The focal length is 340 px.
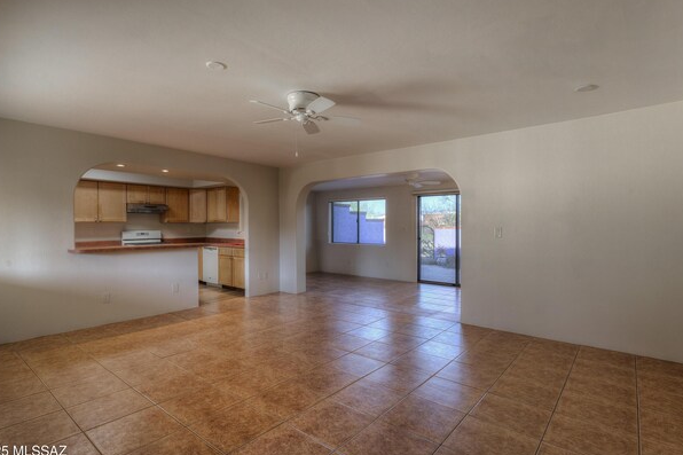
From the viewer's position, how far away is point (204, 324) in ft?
15.1

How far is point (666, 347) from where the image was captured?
11.5 feet

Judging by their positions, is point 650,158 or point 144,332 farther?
point 144,332

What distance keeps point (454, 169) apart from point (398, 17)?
122 inches

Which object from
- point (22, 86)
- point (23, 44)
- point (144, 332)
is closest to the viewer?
point (23, 44)

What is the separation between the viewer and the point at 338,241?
32.4 ft

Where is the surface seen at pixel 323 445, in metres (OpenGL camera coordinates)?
(-0.11, -1.33, -2.10)

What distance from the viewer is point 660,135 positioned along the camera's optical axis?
11.4 ft

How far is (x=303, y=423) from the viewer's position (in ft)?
7.66

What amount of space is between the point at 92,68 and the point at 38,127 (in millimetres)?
2176

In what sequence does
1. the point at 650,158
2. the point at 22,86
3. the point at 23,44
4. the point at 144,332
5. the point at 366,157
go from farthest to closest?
the point at 366,157
the point at 144,332
the point at 650,158
the point at 22,86
the point at 23,44

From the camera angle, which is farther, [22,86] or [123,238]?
[123,238]

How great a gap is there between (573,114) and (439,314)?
3107 mm

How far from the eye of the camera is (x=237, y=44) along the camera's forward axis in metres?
2.23

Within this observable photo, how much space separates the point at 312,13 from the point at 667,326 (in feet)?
14.2

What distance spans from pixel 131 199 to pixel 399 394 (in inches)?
244

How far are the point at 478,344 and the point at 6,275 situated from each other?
210 inches

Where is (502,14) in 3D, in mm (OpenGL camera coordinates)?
(898, 1192, -1954)

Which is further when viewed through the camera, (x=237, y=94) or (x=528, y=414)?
(x=237, y=94)

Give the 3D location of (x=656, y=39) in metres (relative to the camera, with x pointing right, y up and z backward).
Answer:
(1.99, 1.19, -2.24)

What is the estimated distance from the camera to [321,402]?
261 cm

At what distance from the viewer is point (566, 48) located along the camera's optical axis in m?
2.34

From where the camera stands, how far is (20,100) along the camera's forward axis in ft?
10.4
